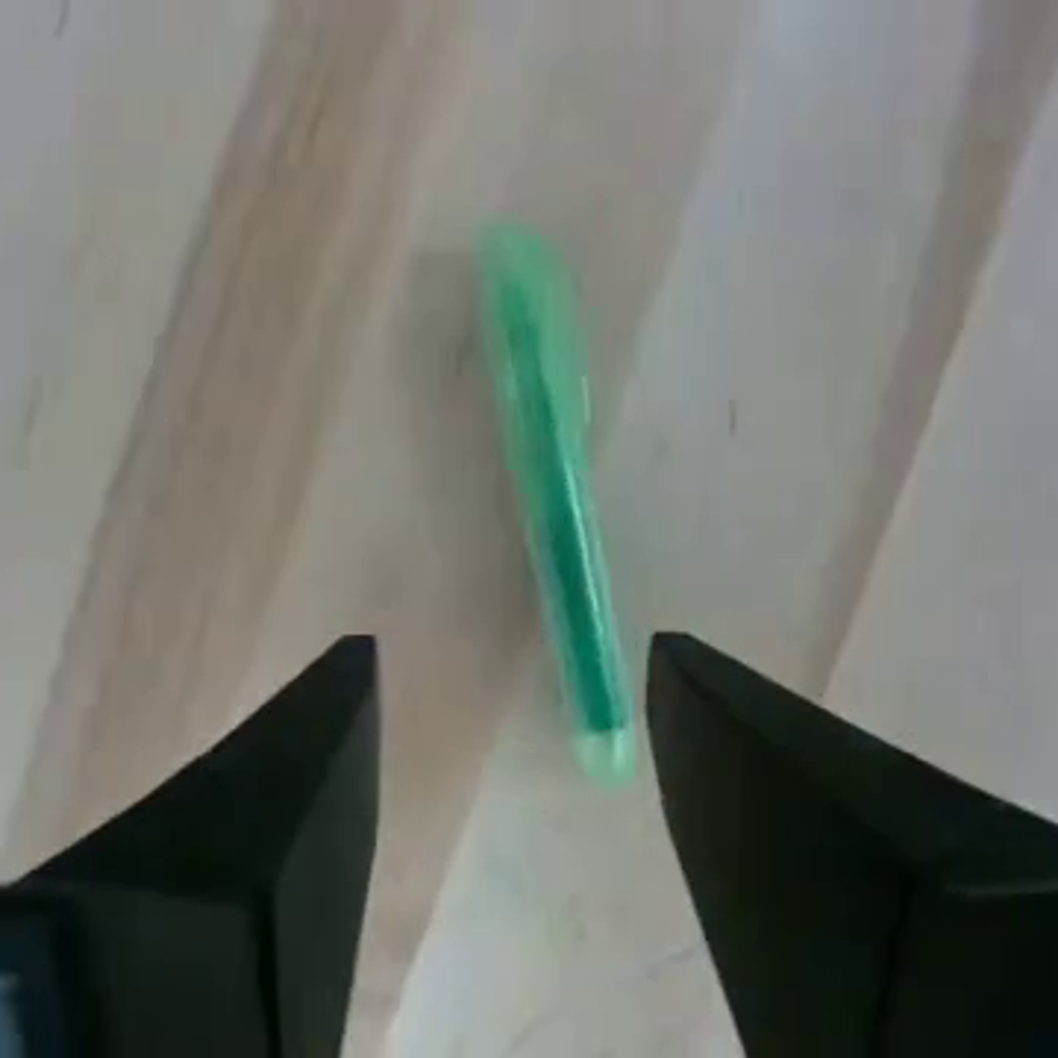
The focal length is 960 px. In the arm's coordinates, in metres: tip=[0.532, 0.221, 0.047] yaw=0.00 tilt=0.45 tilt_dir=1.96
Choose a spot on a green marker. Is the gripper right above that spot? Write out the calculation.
Green marker: at (527, 292)
Spot straight below the gripper: (559, 656)
Error right in the image ≈ -0.005 m
Error up in the image ≈ 0.058 m
Image right, in the arm's axes = (cos(yaw), sin(yaw)) = (cos(0.00), sin(0.00)) = (1.000, 0.000)
Image up, in the arm's axes = (-sin(yaw), cos(yaw)) = (0.000, 1.000)
Move = error right · image right + error up · image up = -0.005 · (1.000, 0.000) + 0.058 · (0.000, 1.000) = (-0.005, 0.058) m
Target = tip + move = (0.532, 0.221) + (-0.005, 0.058) = (0.527, 0.279) m
Length of the move = √((-0.005)² + 0.058²) = 0.058 m
Lined up (within 0.02 m)? 0.058 ≥ 0.02, so no
